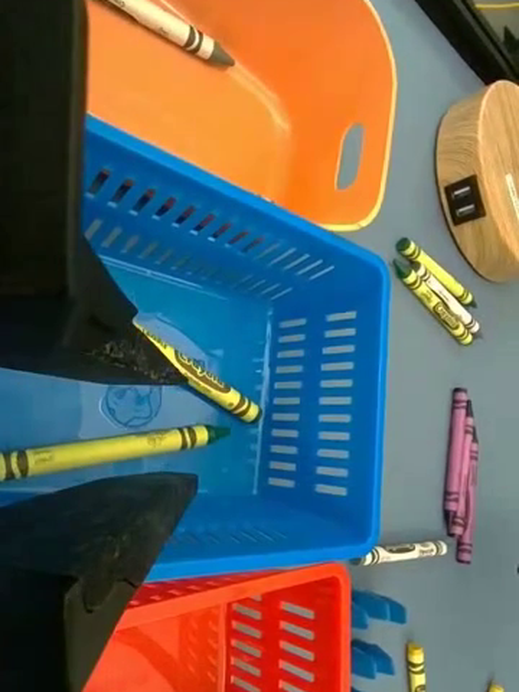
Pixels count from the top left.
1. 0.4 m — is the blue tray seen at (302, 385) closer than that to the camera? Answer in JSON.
{"result": true}
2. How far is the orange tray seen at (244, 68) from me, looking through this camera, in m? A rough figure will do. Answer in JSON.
{"result_m": 0.22}
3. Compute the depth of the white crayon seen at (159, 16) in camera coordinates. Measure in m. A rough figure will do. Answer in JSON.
{"result_m": 0.19}
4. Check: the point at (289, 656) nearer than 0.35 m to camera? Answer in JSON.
{"result": true}
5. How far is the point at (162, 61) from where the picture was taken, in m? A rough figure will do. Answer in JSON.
{"result_m": 0.20}
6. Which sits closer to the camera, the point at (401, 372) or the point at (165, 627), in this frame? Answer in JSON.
{"result": "point at (165, 627)"}
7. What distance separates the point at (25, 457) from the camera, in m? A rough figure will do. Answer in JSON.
{"result_m": 0.14}
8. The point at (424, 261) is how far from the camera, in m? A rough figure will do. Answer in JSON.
{"result_m": 0.30}
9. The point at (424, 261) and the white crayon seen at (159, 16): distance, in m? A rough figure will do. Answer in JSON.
{"result_m": 0.20}
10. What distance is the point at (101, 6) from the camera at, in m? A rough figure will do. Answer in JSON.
{"result_m": 0.18}
